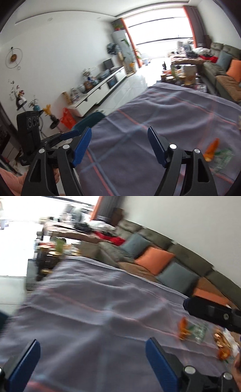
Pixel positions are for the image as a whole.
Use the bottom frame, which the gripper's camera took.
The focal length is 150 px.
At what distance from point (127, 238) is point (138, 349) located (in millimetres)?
2647

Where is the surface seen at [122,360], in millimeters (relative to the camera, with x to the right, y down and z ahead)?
(5, 87, 184)

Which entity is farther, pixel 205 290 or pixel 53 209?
pixel 53 209

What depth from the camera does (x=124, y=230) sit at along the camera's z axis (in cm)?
281.8

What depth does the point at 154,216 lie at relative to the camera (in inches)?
101.72

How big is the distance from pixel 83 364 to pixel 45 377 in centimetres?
4.7

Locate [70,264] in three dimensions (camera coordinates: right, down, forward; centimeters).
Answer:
(-12.6, -7.6, 36.5)

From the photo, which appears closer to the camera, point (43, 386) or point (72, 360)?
point (43, 386)

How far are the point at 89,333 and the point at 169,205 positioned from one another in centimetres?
284.5

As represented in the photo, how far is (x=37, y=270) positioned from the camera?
3.072 ft

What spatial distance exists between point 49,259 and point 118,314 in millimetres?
908

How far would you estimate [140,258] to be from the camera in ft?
7.03

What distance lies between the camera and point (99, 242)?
92.97 inches

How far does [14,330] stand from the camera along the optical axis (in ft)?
0.48

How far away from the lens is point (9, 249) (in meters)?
1.84

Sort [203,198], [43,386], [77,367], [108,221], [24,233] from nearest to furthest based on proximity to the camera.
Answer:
1. [43,386]
2. [77,367]
3. [203,198]
4. [24,233]
5. [108,221]

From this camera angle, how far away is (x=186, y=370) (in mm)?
70
